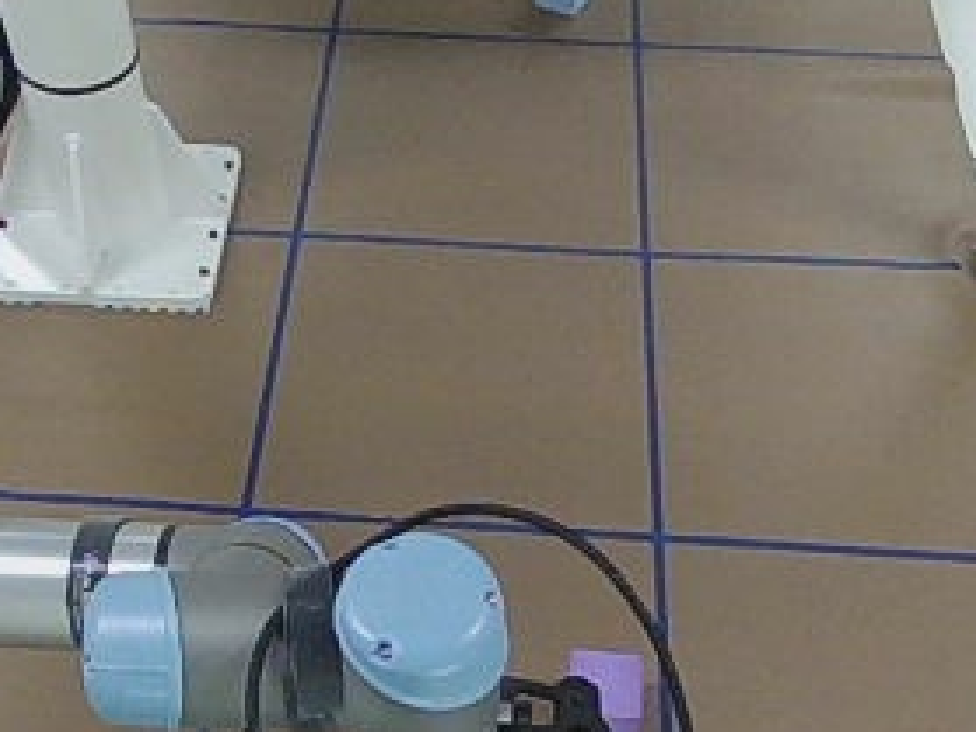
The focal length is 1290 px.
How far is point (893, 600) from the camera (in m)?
1.19
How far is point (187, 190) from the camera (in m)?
1.43
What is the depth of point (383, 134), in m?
1.58
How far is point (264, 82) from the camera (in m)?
1.64
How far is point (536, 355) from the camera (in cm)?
137.4
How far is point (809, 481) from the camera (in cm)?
127.4
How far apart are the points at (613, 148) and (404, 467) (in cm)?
55.5
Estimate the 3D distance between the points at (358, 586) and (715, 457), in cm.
80.0
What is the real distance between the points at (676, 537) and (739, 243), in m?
0.43
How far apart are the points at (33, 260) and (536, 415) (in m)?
0.59
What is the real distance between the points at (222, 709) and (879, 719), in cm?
73.0
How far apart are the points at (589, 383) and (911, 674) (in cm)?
43.3
